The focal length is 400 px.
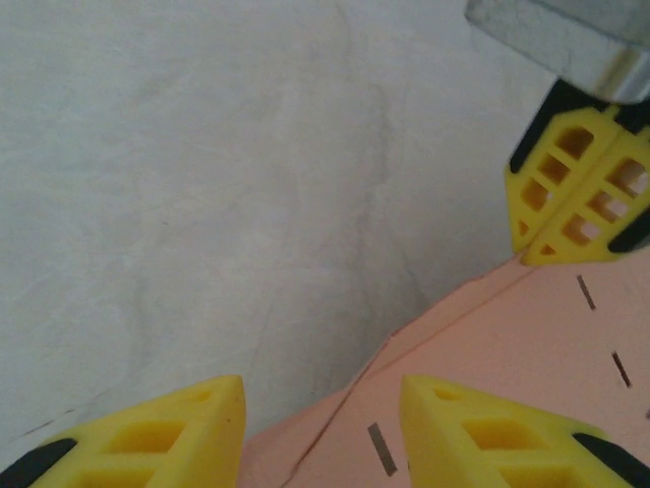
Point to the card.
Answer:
[477, 336]

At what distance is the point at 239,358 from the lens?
0.18 meters

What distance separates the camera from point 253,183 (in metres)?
0.23

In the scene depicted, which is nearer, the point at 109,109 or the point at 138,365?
the point at 138,365

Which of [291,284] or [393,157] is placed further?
[393,157]

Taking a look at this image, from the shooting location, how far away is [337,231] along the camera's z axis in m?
0.23

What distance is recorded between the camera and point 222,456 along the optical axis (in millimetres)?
73

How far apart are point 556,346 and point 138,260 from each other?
223 mm

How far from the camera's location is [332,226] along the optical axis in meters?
0.23

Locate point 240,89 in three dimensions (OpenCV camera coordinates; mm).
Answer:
(-52, -103, 263)

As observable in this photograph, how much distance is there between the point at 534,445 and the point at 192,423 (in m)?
0.06

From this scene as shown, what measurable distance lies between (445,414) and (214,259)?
0.15m

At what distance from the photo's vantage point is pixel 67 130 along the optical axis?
0.723 feet

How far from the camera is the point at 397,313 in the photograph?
0.21 m

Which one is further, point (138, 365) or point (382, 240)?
point (382, 240)

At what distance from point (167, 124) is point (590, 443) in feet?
0.80

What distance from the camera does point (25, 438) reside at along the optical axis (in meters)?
0.15

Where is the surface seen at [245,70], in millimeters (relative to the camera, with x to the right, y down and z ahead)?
(-51, -120, 273)
